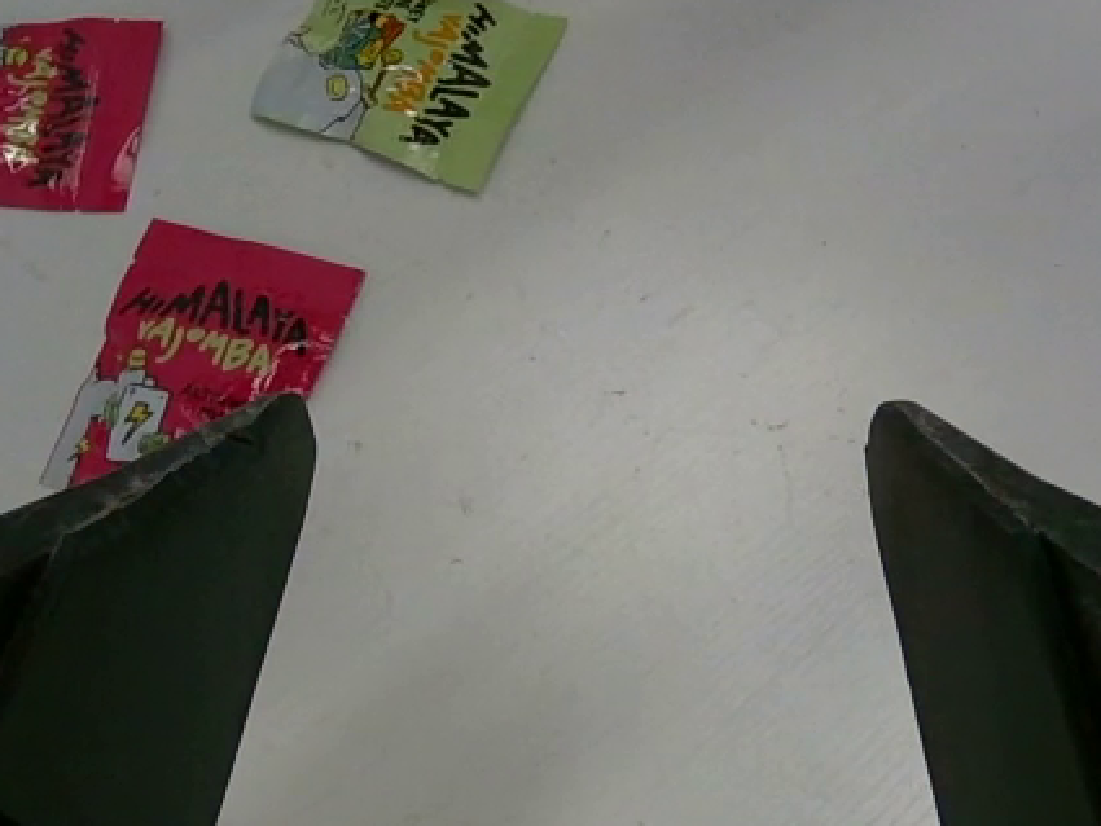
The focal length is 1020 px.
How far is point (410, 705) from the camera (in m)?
0.33
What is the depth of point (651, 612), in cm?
33.7
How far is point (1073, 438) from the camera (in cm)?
35.3
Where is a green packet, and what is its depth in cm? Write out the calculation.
Position in the image: (413, 71)
Endpoints: (300, 28), (522, 108)
Apparent span = sqrt((522 - 300)**2 + (108 - 28)**2) = 236 px
Real span ~ 10.1 cm
Distance from the camera = focal length * real span / apparent span = 1020 * 10.1 / 236 = 43.7 cm
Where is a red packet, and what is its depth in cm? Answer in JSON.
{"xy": [32, 117], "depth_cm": 40.9}
